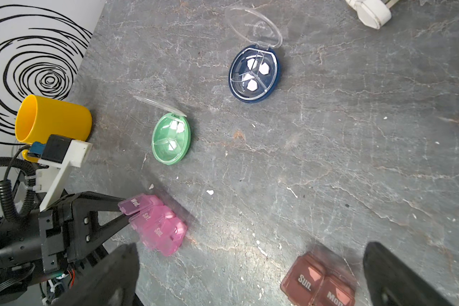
Input: Straight-line distance, gripper fingertips to the pink pillbox at (157, 226)? No need to be exact.
Output: 285 mm.
Input: I need to know which of the round navy pillbox at (254, 73) and the brown pillbox at (324, 292) is closer to the gripper fingertips.
Output: The brown pillbox.
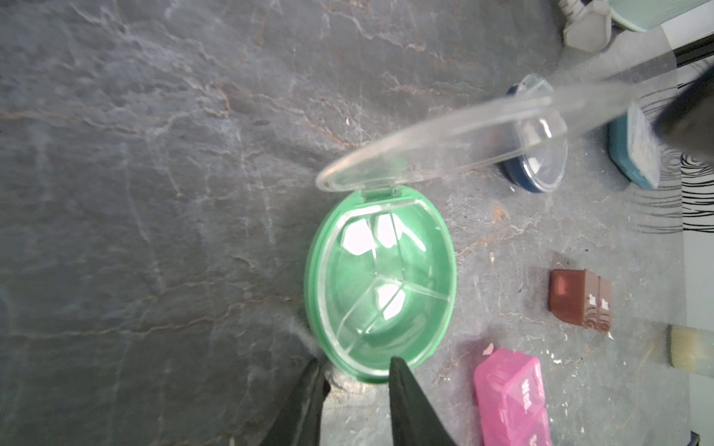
Input: Straight-line distance, gripper fingertips to the round green box at (380, 286)? No need to be exact.
Output: 31 mm.
